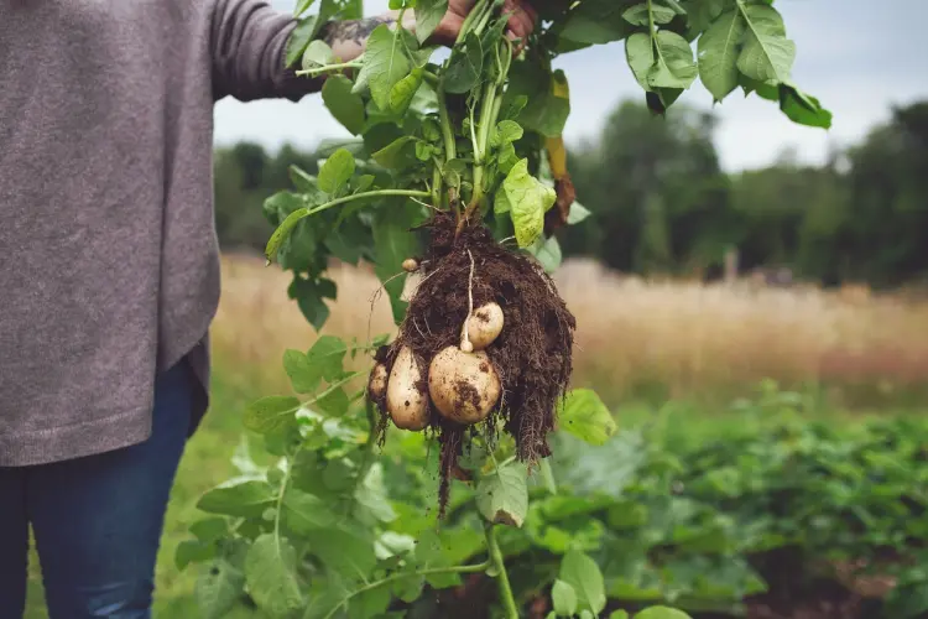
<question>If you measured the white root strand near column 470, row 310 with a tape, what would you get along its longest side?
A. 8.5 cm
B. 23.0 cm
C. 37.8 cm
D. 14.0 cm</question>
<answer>A</answer>
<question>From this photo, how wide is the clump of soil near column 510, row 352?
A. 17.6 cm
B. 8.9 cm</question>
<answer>A</answer>
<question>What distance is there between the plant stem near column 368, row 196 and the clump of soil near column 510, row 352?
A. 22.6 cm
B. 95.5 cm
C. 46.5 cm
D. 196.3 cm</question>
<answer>A</answer>
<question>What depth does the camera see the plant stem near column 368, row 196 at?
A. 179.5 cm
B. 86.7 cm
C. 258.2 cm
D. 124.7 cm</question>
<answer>D</answer>
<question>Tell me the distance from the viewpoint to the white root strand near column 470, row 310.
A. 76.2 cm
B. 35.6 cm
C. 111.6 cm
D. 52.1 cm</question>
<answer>C</answer>
